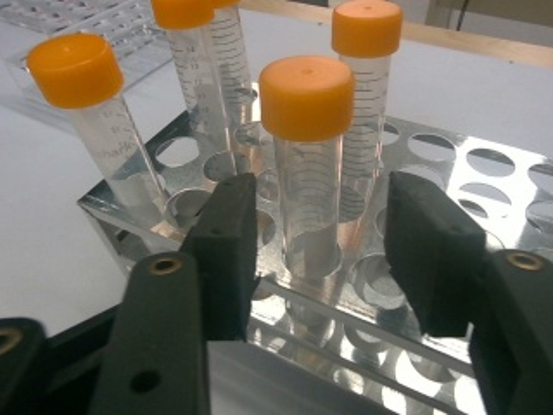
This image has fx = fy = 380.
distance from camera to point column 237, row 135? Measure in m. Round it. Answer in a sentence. Relative to the camera, point column 237, row 135 sits at a depth of 0.16 m.
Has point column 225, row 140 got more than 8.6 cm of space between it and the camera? Yes.
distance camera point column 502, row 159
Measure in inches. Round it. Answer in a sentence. In camera coordinates, point column 502, row 159 has a depth of 6 in.
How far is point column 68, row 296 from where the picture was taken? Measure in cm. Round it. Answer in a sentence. Along the camera's viewing axis, point column 68, row 296 is 20 cm out.
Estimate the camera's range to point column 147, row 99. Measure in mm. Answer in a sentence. Measured from the camera, point column 147, row 99 is 322 mm away.
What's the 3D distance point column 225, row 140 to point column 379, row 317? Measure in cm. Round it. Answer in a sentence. The estimated distance from point column 379, row 317 to point column 225, row 140 is 10 cm.
